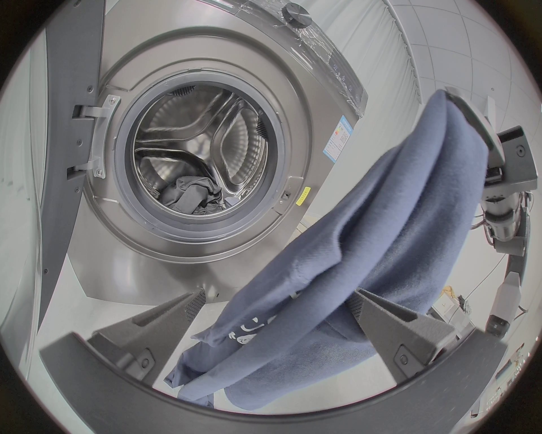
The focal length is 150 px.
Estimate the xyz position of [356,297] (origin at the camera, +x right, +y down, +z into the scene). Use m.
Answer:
(0.054, 0.051, 0.076)

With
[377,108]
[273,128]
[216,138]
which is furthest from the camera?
[377,108]

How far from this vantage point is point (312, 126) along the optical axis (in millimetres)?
282

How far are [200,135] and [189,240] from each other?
1.161 feet

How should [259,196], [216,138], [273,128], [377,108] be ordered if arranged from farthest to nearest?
[377,108], [216,138], [259,196], [273,128]

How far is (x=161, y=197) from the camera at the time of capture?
1.380 ft

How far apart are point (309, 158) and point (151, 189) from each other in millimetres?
521

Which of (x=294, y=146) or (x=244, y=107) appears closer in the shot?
(x=294, y=146)

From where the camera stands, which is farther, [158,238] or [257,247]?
[257,247]

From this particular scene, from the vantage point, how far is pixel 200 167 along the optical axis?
19.07 inches

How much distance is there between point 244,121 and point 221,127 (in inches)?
4.07

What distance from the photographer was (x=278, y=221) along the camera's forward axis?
0.392 meters

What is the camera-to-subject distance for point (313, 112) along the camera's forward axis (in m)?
0.263

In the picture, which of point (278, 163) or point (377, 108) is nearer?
point (278, 163)

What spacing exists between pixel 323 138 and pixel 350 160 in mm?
1164

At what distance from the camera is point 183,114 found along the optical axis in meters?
0.368

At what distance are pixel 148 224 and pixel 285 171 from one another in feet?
1.006

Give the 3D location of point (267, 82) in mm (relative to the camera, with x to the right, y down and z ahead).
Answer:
(-4, -236, 203)

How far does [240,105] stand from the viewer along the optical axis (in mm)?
442

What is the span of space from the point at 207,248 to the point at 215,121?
0.410 meters

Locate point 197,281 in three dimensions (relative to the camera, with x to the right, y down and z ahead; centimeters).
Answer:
(-20.6, 18.5, 36.8)

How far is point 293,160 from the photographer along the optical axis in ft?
1.045

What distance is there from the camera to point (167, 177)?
0.449m
